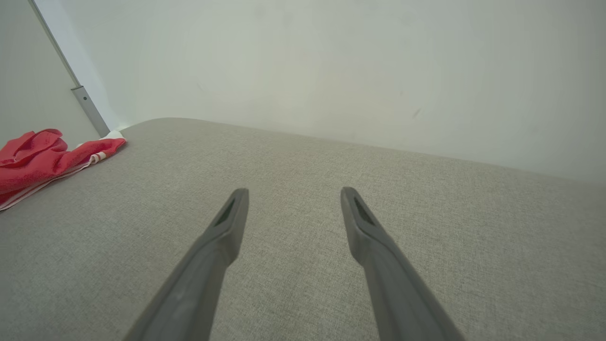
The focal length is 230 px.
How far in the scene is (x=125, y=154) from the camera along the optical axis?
0.368 m

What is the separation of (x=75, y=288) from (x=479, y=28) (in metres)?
0.542

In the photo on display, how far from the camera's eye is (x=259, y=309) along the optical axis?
156 millimetres

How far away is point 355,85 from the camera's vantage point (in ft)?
1.441

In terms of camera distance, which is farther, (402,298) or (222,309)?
(222,309)

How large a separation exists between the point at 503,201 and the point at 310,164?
20.3 cm

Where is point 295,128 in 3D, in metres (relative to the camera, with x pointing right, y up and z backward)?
(-0.014, 0.100, -0.558)

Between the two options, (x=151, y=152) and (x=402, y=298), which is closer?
(x=402, y=298)

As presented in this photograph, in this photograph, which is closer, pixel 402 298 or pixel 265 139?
pixel 402 298

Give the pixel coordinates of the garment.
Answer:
[42, 156]

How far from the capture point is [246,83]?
21.83 inches

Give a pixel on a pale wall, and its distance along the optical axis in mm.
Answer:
(331,71), 447 mm

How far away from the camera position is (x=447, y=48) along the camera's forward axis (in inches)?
13.54

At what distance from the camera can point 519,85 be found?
32.5cm

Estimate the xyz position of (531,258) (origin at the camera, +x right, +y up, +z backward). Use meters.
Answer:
(0.172, -0.067, -0.166)

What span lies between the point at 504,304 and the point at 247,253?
0.182 m

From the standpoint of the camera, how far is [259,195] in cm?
24.7

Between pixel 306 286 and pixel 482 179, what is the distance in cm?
22.5

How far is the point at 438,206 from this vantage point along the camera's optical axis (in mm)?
217
